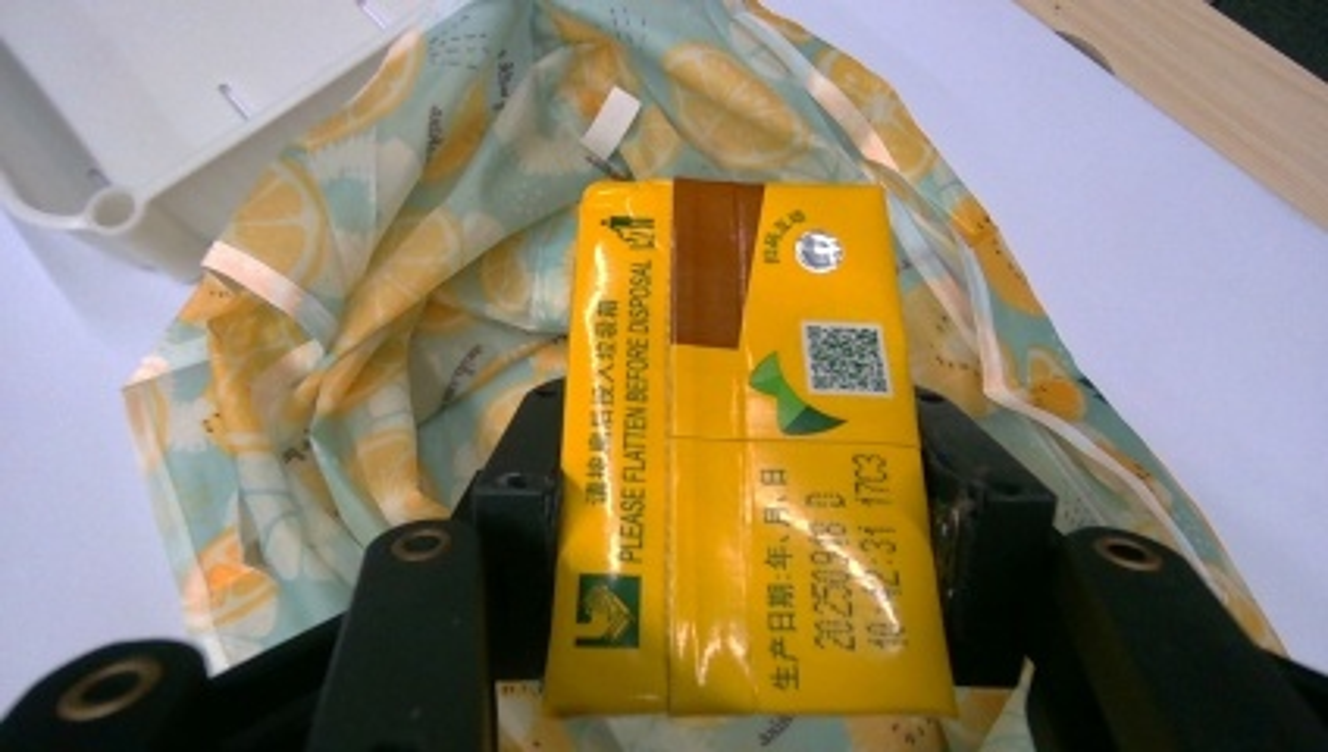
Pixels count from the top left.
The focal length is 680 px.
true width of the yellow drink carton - 4 cm
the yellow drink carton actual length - 6 cm
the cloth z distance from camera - 18 cm
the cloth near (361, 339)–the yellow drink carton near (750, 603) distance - 15 cm
